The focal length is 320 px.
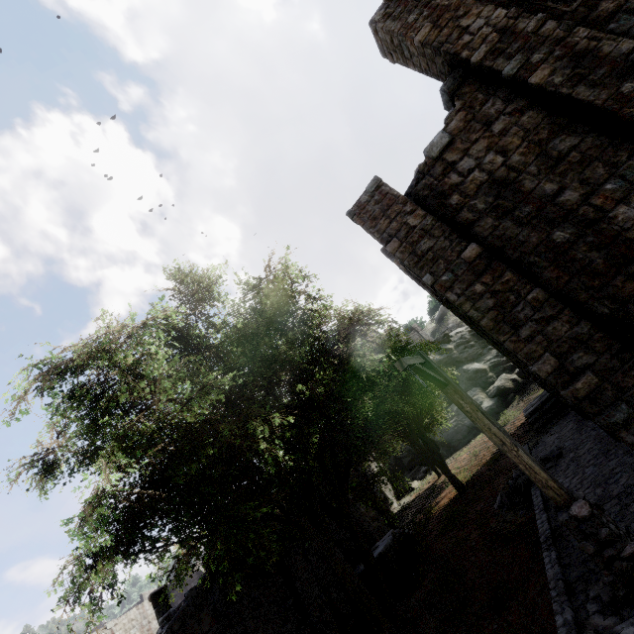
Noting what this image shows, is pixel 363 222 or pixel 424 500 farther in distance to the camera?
pixel 424 500

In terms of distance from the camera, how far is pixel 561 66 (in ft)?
22.5

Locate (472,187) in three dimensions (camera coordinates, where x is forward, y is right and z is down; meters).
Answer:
(7.80, 3.82, -3.18)

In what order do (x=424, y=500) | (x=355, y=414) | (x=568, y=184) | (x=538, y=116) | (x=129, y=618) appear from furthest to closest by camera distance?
(x=129, y=618) → (x=424, y=500) → (x=355, y=414) → (x=538, y=116) → (x=568, y=184)

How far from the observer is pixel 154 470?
630 cm

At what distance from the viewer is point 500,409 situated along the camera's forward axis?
28922 mm

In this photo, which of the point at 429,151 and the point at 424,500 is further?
the point at 424,500

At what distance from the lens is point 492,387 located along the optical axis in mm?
30531

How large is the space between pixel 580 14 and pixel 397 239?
621 cm

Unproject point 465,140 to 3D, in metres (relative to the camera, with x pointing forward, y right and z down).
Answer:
(8.05, 3.76, -4.49)

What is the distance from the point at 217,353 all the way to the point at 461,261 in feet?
25.9

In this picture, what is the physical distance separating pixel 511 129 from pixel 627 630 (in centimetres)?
927

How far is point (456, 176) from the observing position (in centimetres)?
803

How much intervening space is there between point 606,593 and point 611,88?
30.3ft

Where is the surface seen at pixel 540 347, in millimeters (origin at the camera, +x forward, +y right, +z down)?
(6484, 4569, 618)

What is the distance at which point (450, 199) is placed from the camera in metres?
8.03

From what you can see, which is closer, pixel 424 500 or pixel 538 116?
pixel 538 116

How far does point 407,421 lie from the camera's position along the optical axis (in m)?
19.4

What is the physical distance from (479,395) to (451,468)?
924 cm

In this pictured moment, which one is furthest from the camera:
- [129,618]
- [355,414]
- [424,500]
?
[129,618]

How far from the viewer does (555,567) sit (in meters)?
6.56

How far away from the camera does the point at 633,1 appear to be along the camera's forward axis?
6.66 metres

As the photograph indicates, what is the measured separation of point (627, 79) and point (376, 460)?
12603mm
